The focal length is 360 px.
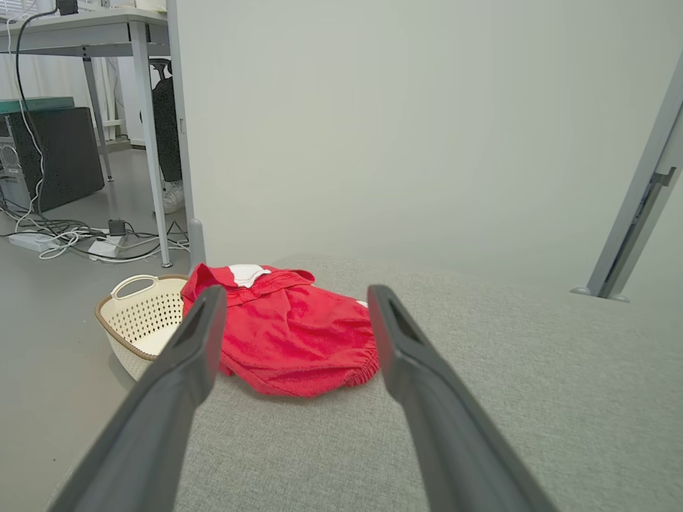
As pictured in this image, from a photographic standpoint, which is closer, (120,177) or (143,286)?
(143,286)

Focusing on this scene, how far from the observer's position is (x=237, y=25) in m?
0.755

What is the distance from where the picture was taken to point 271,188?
887 millimetres

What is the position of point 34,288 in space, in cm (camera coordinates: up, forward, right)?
(-11.2, 109.7, -105.3)

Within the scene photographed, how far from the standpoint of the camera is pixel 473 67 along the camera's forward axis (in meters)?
0.701

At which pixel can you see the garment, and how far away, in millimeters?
[289,334], 294 millimeters

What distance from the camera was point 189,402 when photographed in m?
0.070

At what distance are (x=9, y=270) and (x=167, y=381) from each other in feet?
5.436

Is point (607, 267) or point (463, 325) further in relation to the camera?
point (607, 267)

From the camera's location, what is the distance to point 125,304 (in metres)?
0.800

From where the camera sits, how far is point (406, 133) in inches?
30.36

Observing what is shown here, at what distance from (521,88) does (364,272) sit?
490 mm

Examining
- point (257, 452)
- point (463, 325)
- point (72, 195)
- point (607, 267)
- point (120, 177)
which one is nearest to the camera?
point (257, 452)

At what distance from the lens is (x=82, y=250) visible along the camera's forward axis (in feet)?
4.451

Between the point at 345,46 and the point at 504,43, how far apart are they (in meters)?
0.294

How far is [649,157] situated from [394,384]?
852 millimetres

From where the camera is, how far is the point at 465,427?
0.212 ft

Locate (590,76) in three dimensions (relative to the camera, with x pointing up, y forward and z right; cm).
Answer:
(31.7, 66.6, 43.8)
